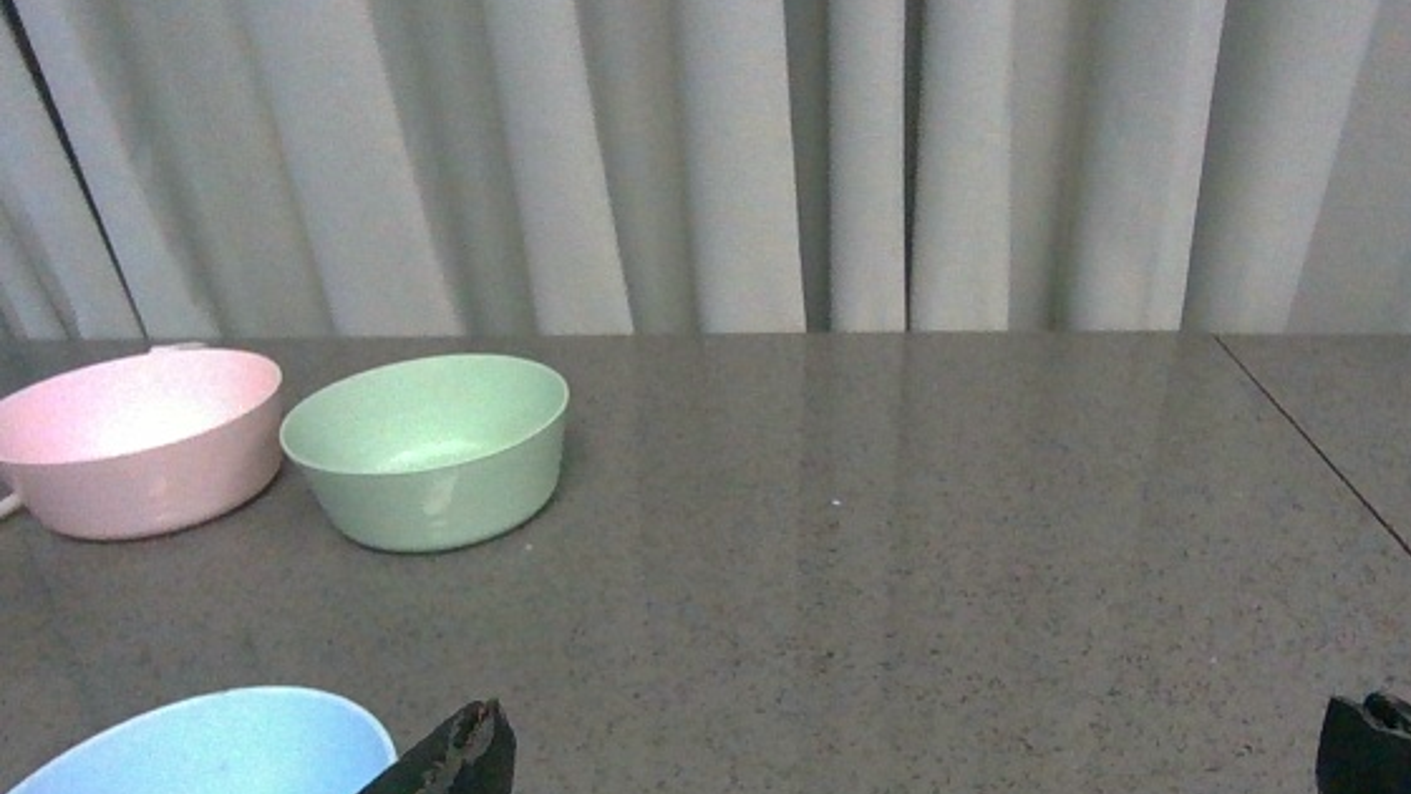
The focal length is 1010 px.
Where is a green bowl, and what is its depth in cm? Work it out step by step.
Location: (472, 472)
Edges: (306, 475), (562, 432)
Apparent size = √((562 - 306)² + (475 - 432)²) = 260 px
Real size ≈ 9.8 cm
Depth = focal length × real size / apparent size = 1010 × 9.8 / 260 = 38.1 cm
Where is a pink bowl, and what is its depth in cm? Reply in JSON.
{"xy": [137, 422], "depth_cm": 47.2}
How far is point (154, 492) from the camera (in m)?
0.40
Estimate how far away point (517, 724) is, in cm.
32.0
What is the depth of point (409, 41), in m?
0.55
